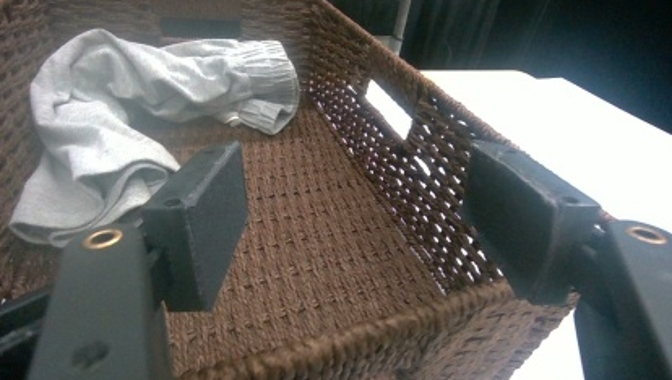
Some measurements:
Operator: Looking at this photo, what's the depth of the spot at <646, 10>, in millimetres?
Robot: 899 millimetres
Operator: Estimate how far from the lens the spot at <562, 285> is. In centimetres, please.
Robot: 7.9 centimetres
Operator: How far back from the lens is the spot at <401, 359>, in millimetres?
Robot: 108 millimetres
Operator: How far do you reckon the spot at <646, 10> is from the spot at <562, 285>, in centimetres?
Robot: 121.3 centimetres
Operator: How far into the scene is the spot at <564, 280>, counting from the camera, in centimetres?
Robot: 7.8 centimetres
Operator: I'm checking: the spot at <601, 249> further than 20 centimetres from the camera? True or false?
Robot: false
